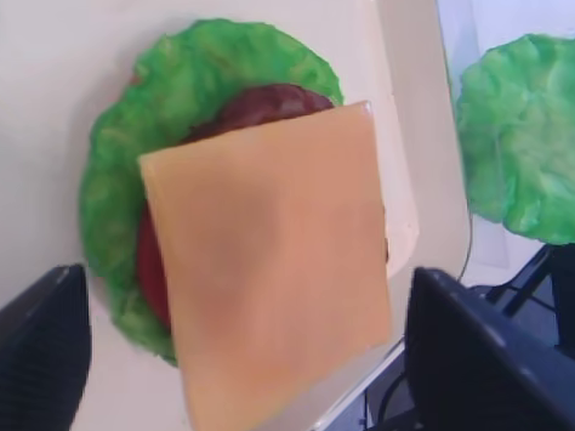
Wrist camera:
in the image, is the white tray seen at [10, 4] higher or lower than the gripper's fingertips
higher
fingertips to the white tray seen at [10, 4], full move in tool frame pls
left by 6.6 cm, up by 4.8 cm, forward by 7.0 cm
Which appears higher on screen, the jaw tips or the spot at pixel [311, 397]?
the jaw tips
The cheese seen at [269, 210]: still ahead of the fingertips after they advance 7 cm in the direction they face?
no
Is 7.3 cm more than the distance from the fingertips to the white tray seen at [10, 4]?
no
